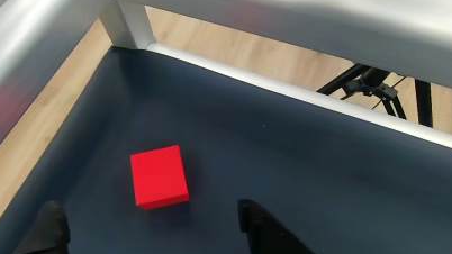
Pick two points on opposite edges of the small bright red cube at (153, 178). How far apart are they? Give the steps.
Physical size ≈ 3.0 cm
Edges: (132, 183), (184, 173)
Apparent size = √((184 - 132)² + (183 - 173)²) = 53 px
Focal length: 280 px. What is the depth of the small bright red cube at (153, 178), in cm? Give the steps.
Depth = focal length · physical size / apparent size = 280 · 3.0 / 53 = 15.8 cm
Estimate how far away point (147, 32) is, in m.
0.23
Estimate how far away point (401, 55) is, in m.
0.12
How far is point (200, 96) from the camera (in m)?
0.21
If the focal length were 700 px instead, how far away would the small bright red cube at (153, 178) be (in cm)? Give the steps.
Depth = focal length · physical size / apparent size = 700 · 3.0 / 53 = 39.6 cm
